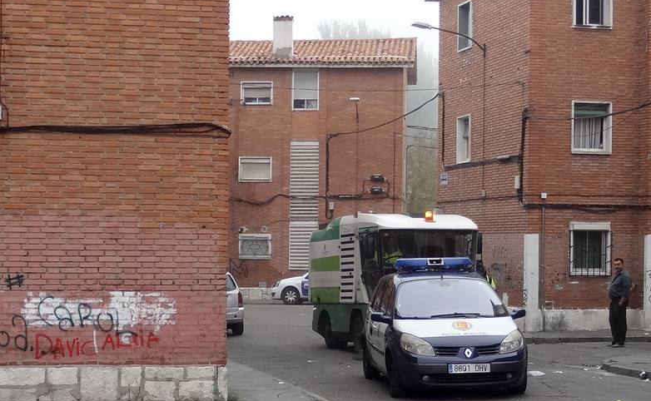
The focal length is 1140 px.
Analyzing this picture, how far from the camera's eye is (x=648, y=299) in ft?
94.1

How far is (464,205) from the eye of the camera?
31.9 metres

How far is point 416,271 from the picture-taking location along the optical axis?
16.2 meters

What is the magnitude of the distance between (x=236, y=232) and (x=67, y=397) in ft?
110

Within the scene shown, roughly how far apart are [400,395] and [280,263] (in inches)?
1237

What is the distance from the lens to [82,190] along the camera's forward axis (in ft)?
42.0

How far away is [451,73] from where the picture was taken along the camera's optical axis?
109ft

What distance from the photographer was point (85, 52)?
12.9 metres

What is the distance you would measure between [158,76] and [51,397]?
384 cm

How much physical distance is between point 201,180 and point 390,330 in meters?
3.54

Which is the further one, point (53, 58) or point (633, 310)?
point (633, 310)

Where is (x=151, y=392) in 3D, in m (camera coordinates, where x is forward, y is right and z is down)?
(12.79, -1.98, 2.18)

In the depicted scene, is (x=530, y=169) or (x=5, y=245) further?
(x=530, y=169)

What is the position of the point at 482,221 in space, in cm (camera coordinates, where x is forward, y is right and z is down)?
(3064, 414, 57)

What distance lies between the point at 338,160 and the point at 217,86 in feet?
111

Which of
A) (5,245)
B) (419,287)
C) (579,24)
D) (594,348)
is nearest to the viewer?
(5,245)

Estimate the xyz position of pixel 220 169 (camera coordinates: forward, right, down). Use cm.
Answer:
(1311, -121, -36)

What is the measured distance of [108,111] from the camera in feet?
42.3

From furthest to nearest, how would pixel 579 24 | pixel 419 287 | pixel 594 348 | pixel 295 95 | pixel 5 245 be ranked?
1. pixel 295 95
2. pixel 579 24
3. pixel 594 348
4. pixel 419 287
5. pixel 5 245

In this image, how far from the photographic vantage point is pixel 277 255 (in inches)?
1817

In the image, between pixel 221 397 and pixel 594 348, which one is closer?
pixel 221 397

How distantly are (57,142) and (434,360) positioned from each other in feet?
17.7

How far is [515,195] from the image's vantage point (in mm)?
28397
